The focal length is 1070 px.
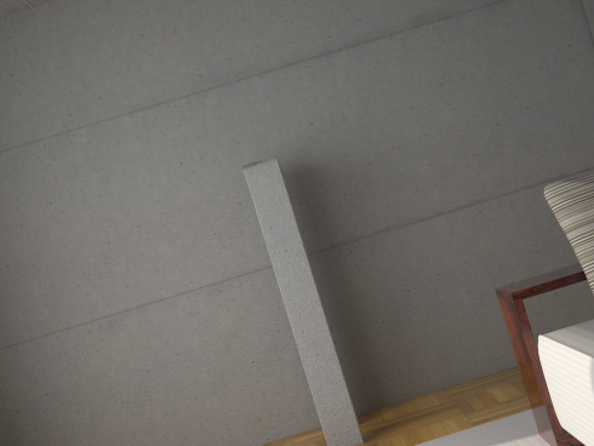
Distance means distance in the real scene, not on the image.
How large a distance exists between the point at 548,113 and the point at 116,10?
2.89 meters

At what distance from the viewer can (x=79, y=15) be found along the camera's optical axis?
7.01 m

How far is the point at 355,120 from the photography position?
697 cm

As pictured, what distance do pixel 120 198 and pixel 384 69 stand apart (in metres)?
1.91

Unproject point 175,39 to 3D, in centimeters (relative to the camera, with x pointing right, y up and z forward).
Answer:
(-79, 119, 700)

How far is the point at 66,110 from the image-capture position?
700cm

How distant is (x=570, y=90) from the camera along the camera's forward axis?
6.95 metres

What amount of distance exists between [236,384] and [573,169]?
2609mm

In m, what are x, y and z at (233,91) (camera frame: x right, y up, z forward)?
(-0.41, 0.86, 6.99)

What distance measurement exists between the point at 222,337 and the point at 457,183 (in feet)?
6.00

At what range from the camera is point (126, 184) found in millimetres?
6991

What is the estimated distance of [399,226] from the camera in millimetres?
6960

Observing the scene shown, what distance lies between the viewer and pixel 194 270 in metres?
6.98

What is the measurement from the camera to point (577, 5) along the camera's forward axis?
22.8ft

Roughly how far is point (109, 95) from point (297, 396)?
7.56 feet

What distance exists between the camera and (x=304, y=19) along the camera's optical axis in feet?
22.9

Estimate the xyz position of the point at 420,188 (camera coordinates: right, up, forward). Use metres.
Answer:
(0.80, 0.23, 6.96)

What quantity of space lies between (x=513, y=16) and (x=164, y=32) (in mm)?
2280
